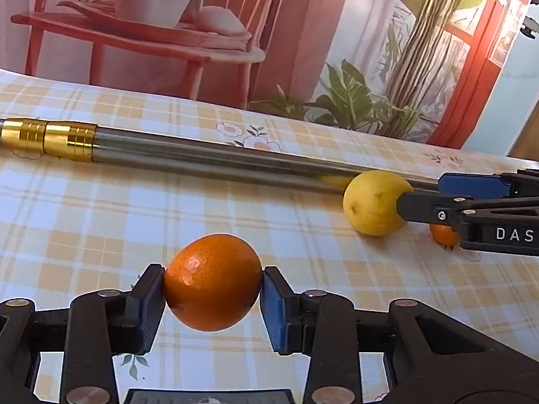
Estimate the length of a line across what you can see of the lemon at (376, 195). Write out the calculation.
Real size: about 5.3 cm
Opposite edges: (369, 236), (382, 170)
Size in the image = sqrt((382 - 369)^2 + (236 - 170)^2) = 67 px
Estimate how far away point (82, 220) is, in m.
0.279
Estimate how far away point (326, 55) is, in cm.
72.5
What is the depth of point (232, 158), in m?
0.338
